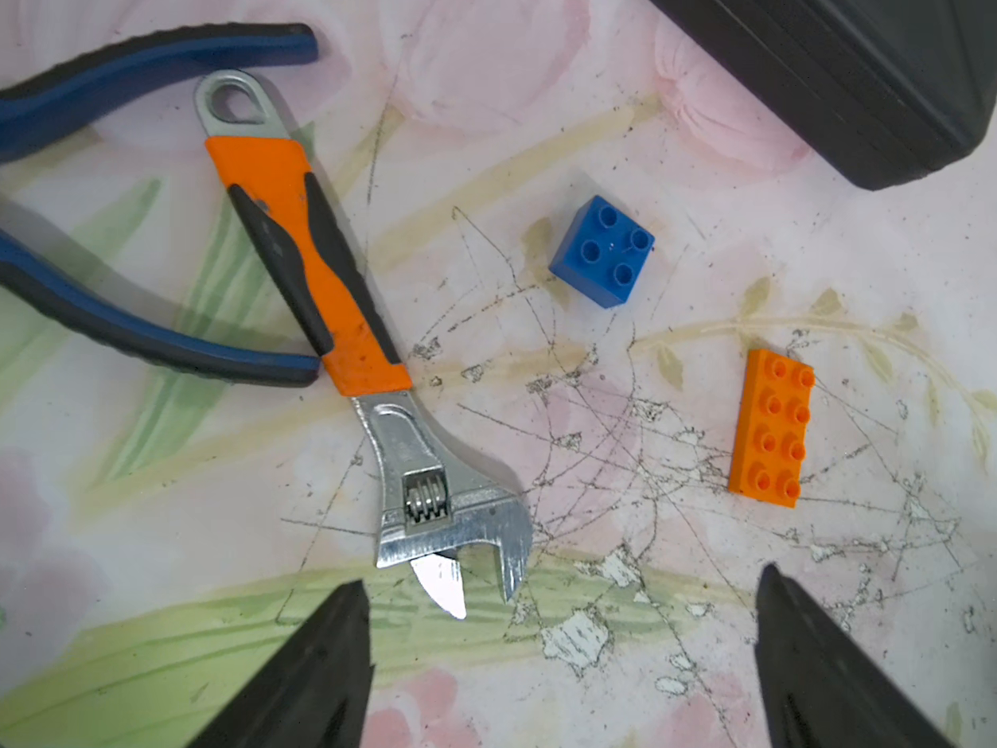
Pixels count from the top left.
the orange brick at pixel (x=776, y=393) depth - 9.8 inches.
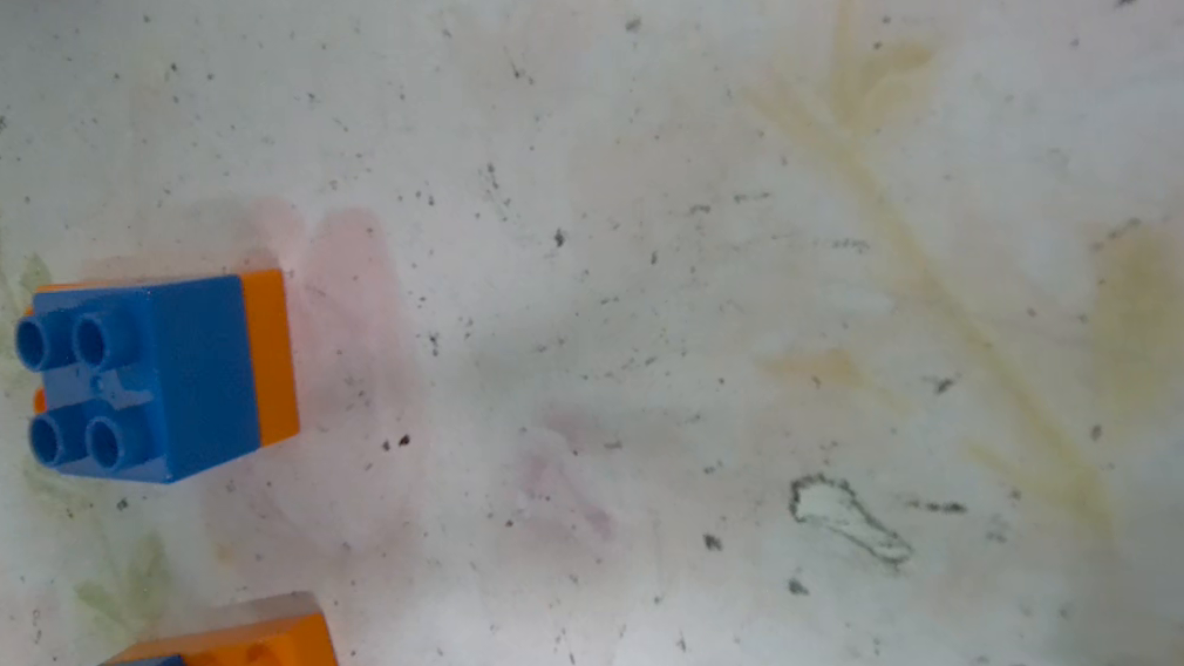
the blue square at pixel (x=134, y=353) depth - 5.2 inches.
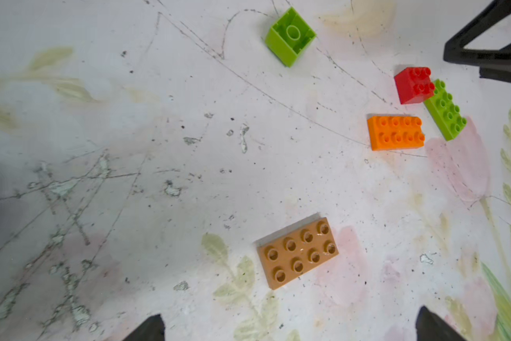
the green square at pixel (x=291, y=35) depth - 9.3 inches.
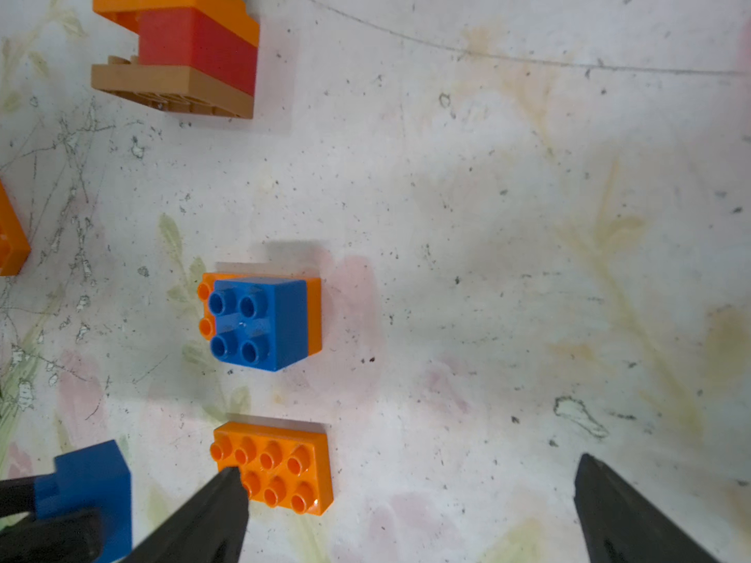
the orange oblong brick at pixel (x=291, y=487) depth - 6.3 inches.
